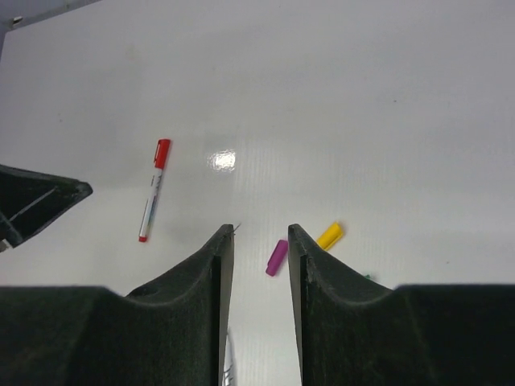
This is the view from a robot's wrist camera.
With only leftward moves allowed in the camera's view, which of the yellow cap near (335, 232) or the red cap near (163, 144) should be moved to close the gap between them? The yellow cap
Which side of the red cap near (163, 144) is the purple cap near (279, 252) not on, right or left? Left
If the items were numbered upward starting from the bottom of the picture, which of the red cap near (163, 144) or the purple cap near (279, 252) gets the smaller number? The purple cap
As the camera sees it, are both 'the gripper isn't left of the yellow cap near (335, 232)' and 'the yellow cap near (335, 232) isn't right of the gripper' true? No
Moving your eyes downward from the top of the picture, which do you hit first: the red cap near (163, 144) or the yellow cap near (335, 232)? The red cap
